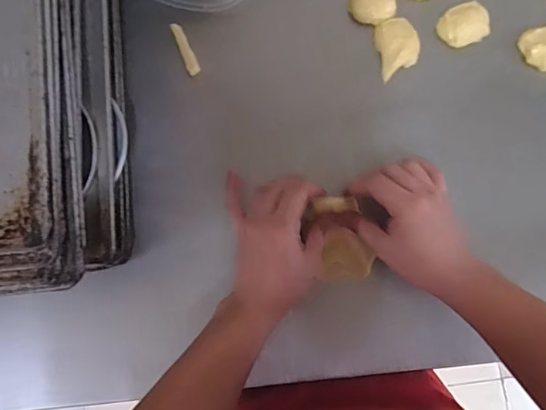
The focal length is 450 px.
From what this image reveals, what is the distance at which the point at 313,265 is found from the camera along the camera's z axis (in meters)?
0.446

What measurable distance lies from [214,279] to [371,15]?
1.181 ft

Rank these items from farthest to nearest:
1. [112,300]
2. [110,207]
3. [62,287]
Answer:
[112,300], [110,207], [62,287]

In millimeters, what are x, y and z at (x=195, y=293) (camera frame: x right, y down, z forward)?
(-85, 97, 496)

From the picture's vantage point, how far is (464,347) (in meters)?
0.474

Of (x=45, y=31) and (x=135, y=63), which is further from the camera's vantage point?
(x=135, y=63)

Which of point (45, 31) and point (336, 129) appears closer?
point (45, 31)

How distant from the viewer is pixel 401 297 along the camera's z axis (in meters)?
0.495

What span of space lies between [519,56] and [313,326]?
39.4 centimetres

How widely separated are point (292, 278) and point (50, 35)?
292mm

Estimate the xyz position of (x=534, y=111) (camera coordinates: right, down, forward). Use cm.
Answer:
(30.6, -11.0, 52.7)

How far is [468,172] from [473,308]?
0.185 meters

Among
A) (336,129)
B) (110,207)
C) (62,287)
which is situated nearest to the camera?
(62,287)

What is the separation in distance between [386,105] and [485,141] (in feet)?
0.398

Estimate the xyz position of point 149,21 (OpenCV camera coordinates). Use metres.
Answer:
(-0.148, -0.221, 0.540)

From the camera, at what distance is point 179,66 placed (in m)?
0.533

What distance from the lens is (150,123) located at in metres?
0.527

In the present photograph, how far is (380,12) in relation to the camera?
1.760 ft

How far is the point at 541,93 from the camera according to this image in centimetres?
52.4

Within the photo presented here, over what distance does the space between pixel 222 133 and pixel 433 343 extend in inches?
13.08

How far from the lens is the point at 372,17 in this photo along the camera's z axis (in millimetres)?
537

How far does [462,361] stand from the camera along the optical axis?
47.4 cm

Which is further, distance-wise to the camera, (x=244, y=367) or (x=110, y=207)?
(x=110, y=207)
